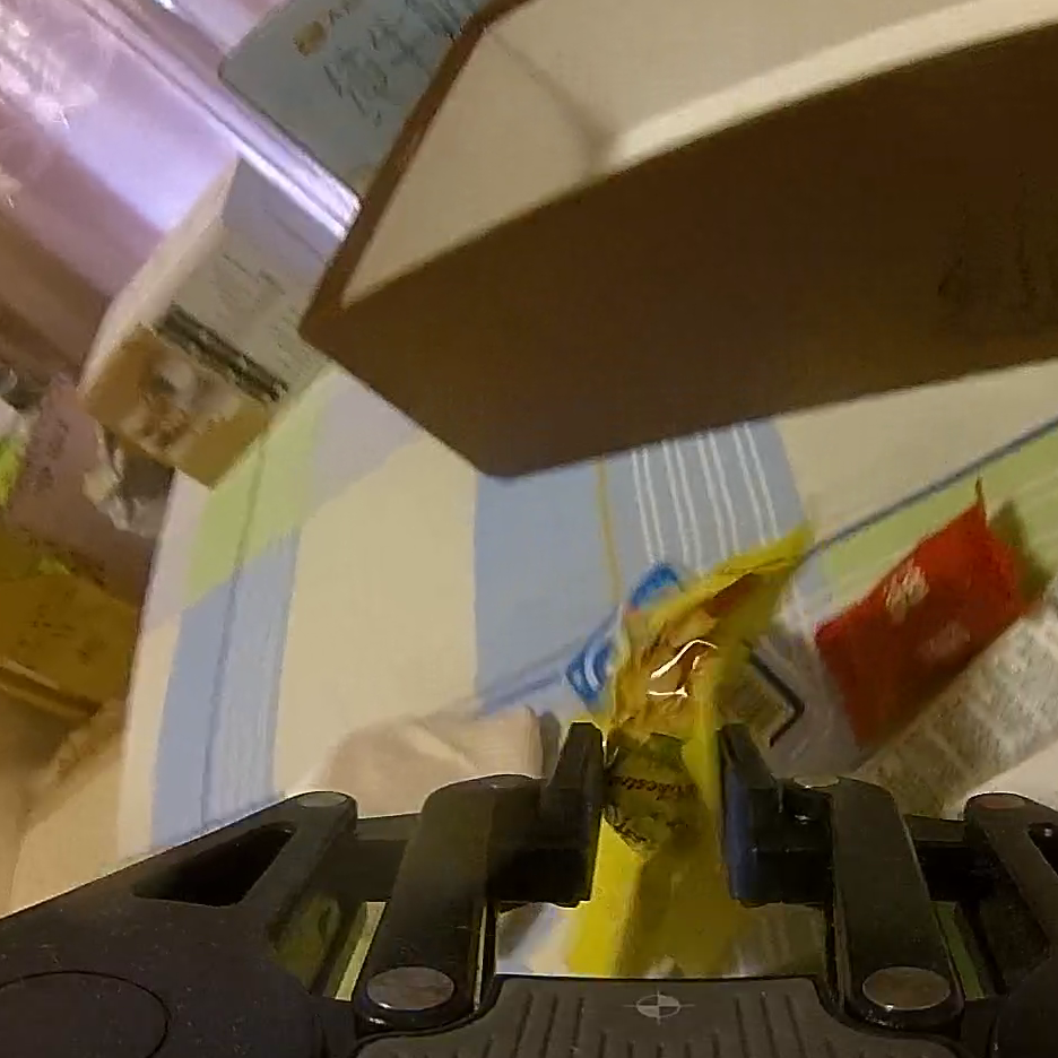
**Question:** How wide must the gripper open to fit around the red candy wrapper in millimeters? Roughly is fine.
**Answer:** It's about 33mm across.

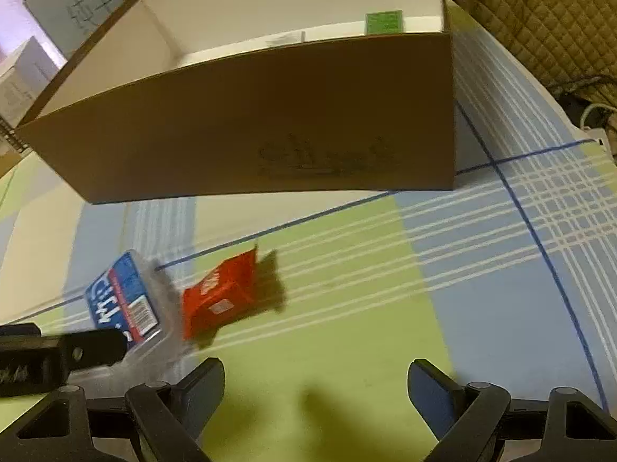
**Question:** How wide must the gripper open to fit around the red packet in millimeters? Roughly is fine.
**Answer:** It's about 31mm across.

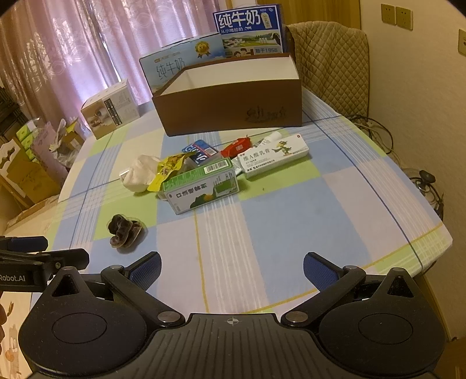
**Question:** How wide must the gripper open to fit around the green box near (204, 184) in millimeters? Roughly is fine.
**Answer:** It's about 60mm across.

